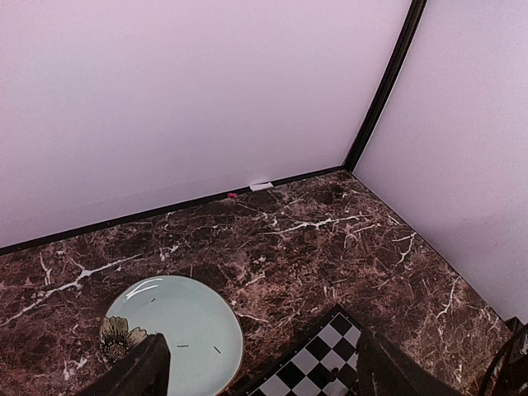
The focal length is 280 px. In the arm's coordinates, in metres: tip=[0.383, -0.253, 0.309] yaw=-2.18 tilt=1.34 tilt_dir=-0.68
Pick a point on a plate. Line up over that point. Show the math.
Plate: at (176, 307)
Where the gripper would land: below the image
Gap right in the image: about -0.055 m
Gap up in the image: about 0.168 m
Image right, in the arm's axes = (cos(yaw), sin(yaw)) = (cos(-2.18), sin(-2.18)) = (-0.572, -0.820)
Image up, in the arm's axes = (-sin(yaw), cos(yaw)) = (0.820, -0.572)
Move = gap right * image right + gap up * image up = -0.055 * (-0.572, -0.820) + 0.168 * (0.820, -0.572) = (0.169, -0.051) m
Goal = tip + move = (0.383, -0.253) + (0.169, -0.051) = (0.552, -0.304) m
Length of the move = sqrt(0.169^2 + (-0.051)^2) = 0.177 m
Lined up before the move (within 0.02 m)? 0.177 >= 0.02, so no
